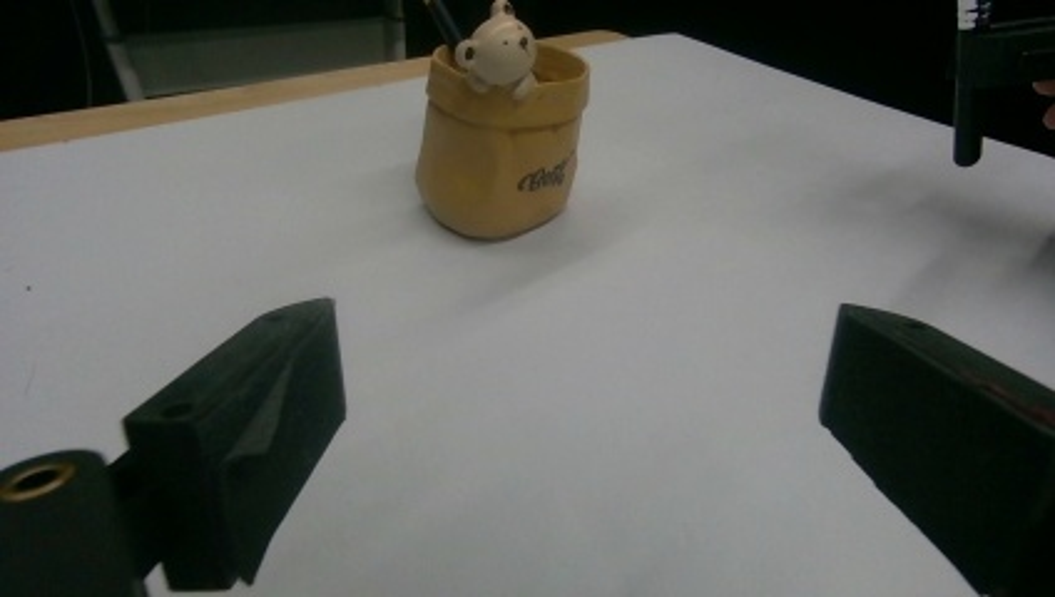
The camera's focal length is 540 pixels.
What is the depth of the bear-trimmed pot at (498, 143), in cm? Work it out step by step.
Real size ≈ 7.5 cm
Edge pixels: (423, 129), (576, 149)
Apparent size = √((576 - 423)² + (149 - 129)²) = 154 px
Depth = focal length × real size / apparent size = 540 × 7.5 / 154 = 26.3 cm
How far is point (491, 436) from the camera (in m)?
0.186
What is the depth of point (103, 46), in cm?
129.6
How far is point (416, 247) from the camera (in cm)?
26.6
